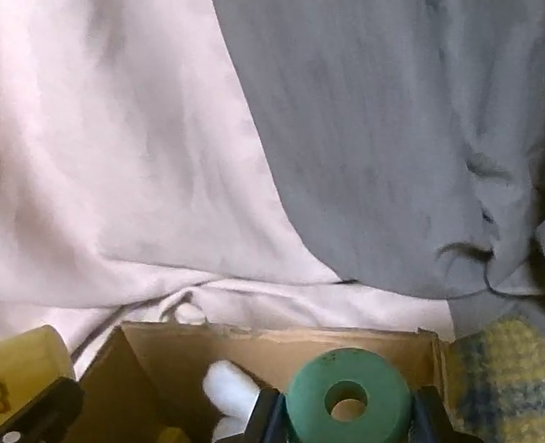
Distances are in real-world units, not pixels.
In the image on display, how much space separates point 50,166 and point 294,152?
23.4 centimetres

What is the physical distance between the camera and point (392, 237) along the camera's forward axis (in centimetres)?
35.8

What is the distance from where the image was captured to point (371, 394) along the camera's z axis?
0.348 ft

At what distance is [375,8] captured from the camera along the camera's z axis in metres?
0.249

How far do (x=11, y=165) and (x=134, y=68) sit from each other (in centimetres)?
15.4

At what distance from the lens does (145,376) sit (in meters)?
0.327

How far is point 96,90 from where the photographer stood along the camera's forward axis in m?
0.316

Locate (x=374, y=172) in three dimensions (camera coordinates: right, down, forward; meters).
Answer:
(0.076, -0.038, 0.325)

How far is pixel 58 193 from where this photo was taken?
15.64 inches

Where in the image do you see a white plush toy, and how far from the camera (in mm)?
(227, 389), 266 mm

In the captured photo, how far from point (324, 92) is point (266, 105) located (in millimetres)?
74

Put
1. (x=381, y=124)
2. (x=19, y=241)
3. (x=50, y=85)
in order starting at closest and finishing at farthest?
(x=381, y=124) → (x=50, y=85) → (x=19, y=241)

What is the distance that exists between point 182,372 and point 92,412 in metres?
0.077

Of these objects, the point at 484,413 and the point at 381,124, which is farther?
the point at 484,413

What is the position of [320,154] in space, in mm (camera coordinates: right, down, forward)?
(38, -54, 355)

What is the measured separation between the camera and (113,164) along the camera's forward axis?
35.1 centimetres

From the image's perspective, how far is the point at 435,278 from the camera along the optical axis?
0.376m

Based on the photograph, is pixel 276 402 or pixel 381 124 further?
pixel 381 124

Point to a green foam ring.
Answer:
(348, 409)
